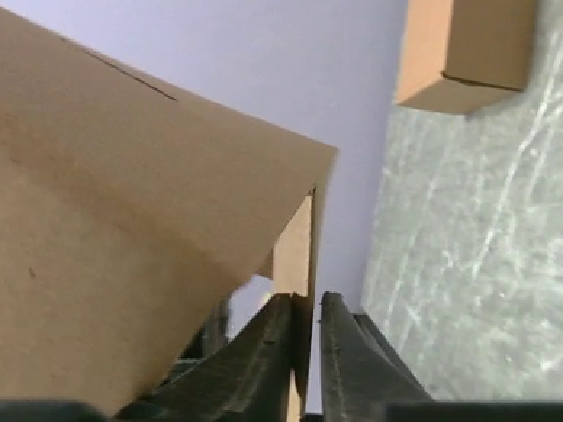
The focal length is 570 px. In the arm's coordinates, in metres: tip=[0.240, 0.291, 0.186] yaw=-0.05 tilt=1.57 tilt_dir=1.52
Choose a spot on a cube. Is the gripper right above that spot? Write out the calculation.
Cube: pixel (470, 15)
Going straight down, the gripper lands: right of the image
Error right in the image ≈ -0.050 m
Error up in the image ≈ 0.279 m
Image right, in the arm's axes = (cos(yaw), sin(yaw)) = (cos(-0.05), sin(-0.05)) = (0.999, -0.050)
Image up, in the arm's axes = (-sin(yaw), cos(yaw)) = (0.050, 0.999)
Move = error right × image right + error up × image up = -0.050 × (0.999, -0.050) + 0.279 × (0.050, 0.999) = (-0.036, 0.281) m
Goal = tip + move = (0.240, 0.291) + (-0.036, 0.281) = (0.204, 0.572) m
Distance to move = √((-0.036)² + 0.281²) = 0.283 m
Lined up (within 0.02 m)? 0.283 ≥ 0.02, so no
